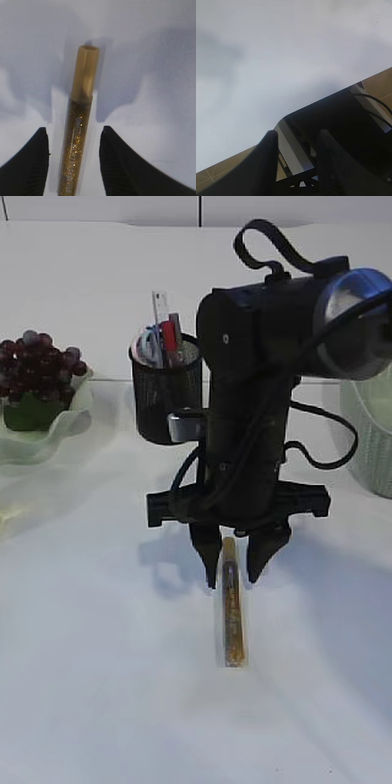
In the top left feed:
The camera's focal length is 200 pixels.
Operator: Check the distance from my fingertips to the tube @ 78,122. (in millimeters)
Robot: About 7 mm.
